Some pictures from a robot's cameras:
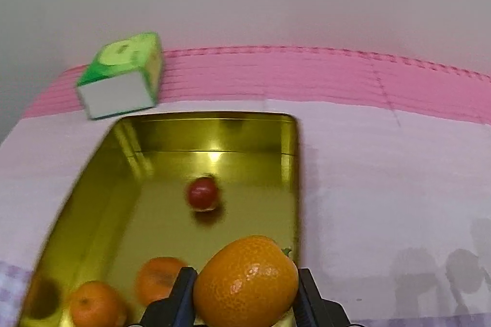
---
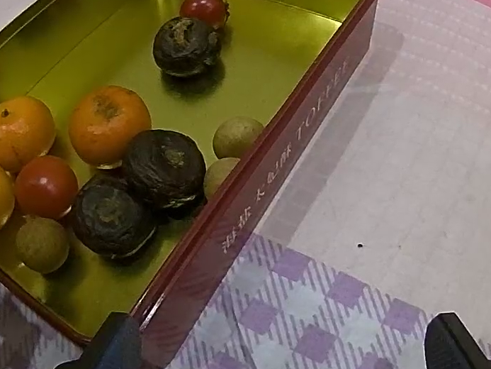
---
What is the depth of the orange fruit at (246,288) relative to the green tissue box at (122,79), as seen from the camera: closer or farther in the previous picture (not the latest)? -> Closer.
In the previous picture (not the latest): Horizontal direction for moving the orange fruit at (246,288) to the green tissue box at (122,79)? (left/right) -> Left.
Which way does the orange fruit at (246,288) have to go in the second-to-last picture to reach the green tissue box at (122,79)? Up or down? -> Up.
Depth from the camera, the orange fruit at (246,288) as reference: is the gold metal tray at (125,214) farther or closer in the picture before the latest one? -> Farther.
